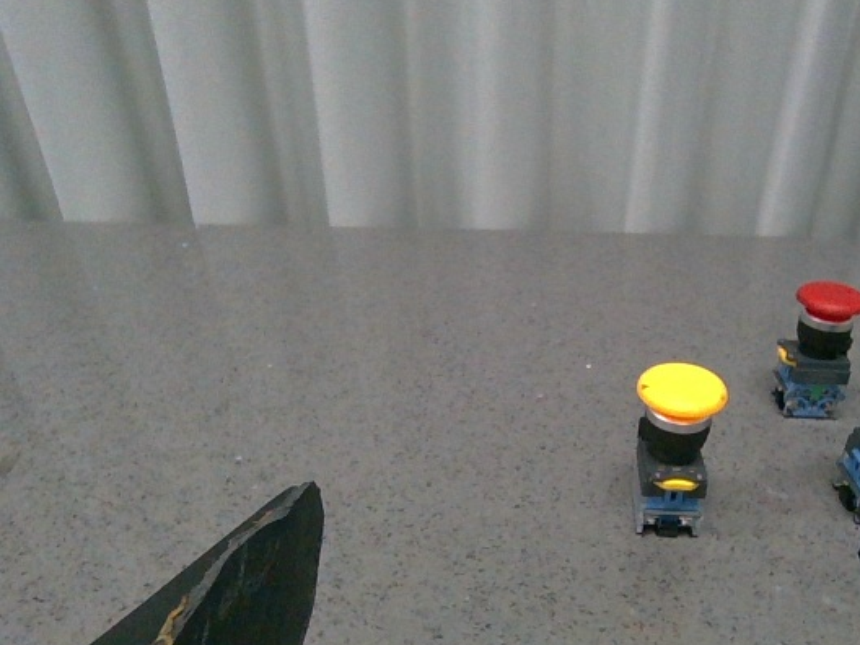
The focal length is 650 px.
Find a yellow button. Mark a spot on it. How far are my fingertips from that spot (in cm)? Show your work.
Where the fingertips would meet: pixel (577, 498), depth ≈ 10.2 cm
Yellow button: pixel (678, 391), depth ≈ 27.4 cm
Forward = object depth − fingertip depth = 27.4 − 10.2 = 17.2 cm
Right of the fingertips ≈ 5.7 cm
Down from the fingertips ≈ -0.9 cm
Total distance = √(forward² + right² + down²) = √(17.2² + 5.7² + (-0.9)²) = 18.1 cm
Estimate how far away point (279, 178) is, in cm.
69.9
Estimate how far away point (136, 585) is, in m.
0.275
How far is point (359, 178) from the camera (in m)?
0.674
